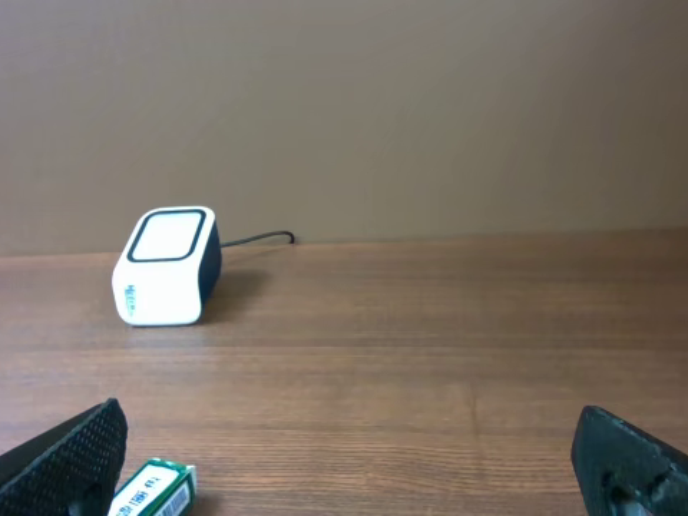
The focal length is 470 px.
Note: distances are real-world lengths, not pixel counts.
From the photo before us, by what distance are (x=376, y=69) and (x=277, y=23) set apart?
12.2 cm

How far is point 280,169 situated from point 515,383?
0.381 m

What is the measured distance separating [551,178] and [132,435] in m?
0.529

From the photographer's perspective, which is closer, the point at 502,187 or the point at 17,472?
the point at 17,472

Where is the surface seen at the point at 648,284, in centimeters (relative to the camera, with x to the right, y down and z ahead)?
(31.8, 2.8, 47.7)

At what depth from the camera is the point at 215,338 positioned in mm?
451

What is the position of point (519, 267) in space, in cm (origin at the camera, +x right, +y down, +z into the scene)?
(20.2, 1.1, 53.2)

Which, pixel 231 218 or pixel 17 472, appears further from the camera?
pixel 231 218

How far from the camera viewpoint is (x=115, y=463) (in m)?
0.091

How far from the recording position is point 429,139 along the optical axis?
22.23 inches

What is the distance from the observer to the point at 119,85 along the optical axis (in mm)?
561

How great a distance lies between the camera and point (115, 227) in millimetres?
648

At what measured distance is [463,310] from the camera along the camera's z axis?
1.515 ft

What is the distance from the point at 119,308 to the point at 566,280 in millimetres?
469

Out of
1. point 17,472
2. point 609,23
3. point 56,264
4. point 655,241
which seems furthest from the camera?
point 56,264

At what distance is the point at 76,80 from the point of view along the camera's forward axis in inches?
22.13

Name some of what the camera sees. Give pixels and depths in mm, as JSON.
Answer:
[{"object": "white scanner", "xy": [165, 268], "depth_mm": 460}]

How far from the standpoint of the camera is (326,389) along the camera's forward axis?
37.6 centimetres
